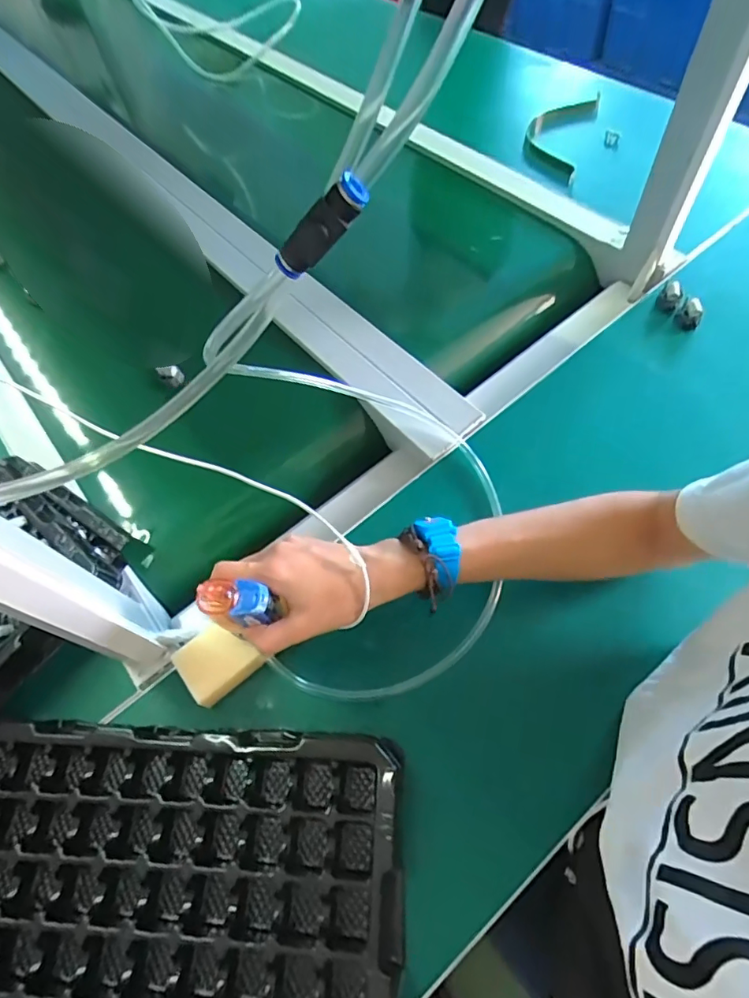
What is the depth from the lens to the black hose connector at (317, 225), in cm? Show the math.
Edges: (361, 183), (282, 270)
Actual span parallel to the image plane ≈ 4.9 cm
Span in the image = √((361 - 282)² + (270 - 183)²) = 118 px
Focal length ≈ 520 px
Depth = focal length · actual span / span in the image = 520 · 4.9 / 118 = 21.6 cm
